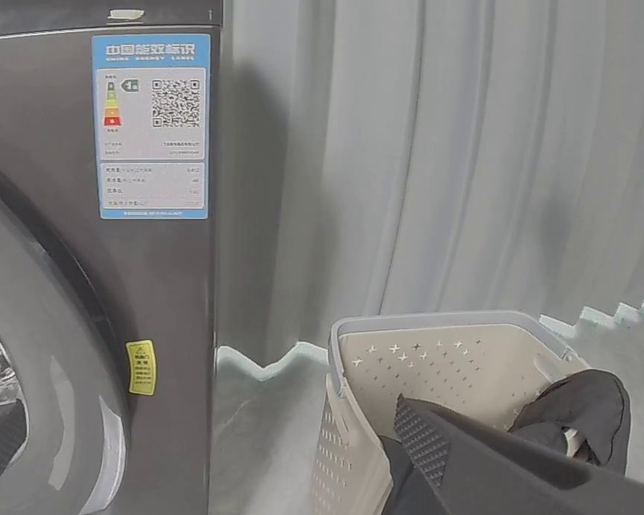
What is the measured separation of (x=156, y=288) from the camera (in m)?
0.24

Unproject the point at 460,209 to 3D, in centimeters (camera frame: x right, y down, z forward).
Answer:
(32.6, -10.5, 92.0)

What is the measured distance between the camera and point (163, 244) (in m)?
0.23

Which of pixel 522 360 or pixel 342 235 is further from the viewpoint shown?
pixel 342 235

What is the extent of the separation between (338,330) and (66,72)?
19.60 inches

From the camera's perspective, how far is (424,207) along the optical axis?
0.95 m

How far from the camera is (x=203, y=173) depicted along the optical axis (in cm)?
21.6

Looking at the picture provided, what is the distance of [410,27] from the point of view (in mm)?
708

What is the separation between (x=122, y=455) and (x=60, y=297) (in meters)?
0.14

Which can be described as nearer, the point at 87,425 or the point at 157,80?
the point at 157,80

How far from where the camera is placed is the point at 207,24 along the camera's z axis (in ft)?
0.59

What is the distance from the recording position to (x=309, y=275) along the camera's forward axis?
952 mm

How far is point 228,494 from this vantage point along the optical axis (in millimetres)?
650

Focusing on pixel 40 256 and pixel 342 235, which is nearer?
pixel 40 256

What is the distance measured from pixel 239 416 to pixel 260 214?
447 mm

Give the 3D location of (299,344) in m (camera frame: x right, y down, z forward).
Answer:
(-0.057, 0.237, 1.074)

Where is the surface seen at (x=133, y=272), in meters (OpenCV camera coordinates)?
(-0.119, 0.012, 0.230)

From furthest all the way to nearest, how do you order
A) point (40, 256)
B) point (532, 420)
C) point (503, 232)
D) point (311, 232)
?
point (503, 232)
point (311, 232)
point (532, 420)
point (40, 256)

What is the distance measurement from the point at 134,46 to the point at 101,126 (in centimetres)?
5.0

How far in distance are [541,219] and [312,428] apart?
2.695 feet

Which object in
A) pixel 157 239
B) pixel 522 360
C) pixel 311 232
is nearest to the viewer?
pixel 157 239

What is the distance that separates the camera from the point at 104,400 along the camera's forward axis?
222 millimetres

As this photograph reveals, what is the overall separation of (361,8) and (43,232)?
768 mm
